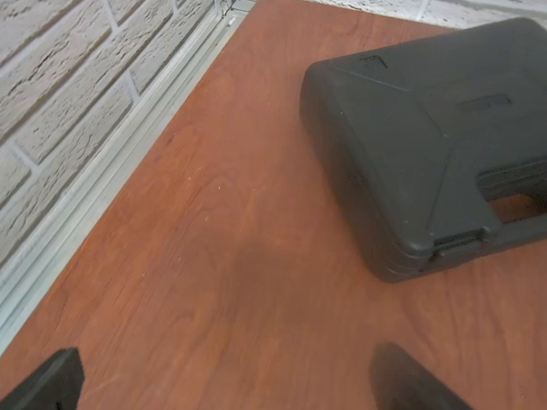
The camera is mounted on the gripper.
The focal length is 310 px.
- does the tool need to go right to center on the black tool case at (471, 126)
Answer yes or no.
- yes
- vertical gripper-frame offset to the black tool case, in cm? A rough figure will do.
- 1 cm up
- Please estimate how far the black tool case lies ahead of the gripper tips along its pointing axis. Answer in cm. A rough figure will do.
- approximately 17 cm
